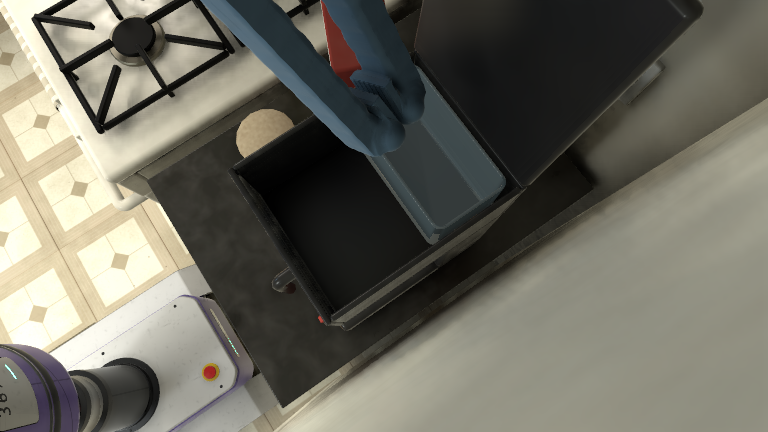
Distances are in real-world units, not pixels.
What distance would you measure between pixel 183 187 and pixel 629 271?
2.405 ft

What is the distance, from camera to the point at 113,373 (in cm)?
119.8

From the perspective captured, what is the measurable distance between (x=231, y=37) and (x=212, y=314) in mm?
879

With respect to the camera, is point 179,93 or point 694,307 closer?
point 694,307

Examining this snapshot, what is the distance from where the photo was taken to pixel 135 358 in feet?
4.388

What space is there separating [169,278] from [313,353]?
0.975 metres

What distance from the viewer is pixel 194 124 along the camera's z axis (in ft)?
2.497

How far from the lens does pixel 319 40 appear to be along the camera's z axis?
78.5cm

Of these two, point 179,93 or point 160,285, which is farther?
point 160,285

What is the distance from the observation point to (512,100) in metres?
0.369

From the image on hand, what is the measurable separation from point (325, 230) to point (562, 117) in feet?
0.928

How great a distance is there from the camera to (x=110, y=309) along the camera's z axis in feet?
5.273

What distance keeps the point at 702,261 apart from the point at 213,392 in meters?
1.410

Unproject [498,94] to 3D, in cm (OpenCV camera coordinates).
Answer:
(8.9, -9.4, 38.1)

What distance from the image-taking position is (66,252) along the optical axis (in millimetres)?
1653

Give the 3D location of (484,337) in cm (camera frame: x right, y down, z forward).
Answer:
(3.6, 4.4, 17.8)

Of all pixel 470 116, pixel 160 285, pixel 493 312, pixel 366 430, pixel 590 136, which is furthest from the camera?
pixel 160 285

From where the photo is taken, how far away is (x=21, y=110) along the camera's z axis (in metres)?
1.774

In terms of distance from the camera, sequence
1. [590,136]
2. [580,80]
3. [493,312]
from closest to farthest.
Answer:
[493,312], [580,80], [590,136]

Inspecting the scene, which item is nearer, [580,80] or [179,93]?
[580,80]

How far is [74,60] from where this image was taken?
75.0cm

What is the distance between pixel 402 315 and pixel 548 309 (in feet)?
1.865

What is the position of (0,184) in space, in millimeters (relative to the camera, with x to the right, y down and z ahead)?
(-1336, -110, 1714)
